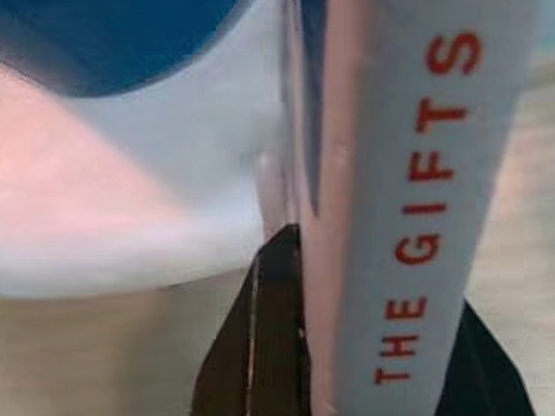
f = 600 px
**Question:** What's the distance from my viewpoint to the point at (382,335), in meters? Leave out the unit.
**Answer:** 0.057

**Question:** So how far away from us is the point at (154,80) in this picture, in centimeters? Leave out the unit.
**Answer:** 32.2

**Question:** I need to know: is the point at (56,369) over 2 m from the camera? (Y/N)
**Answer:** N.

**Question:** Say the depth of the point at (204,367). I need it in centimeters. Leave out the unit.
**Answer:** 7.2

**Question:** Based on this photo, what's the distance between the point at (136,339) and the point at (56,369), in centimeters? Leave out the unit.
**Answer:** 11.8

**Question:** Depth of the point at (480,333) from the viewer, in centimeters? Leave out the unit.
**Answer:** 7.7

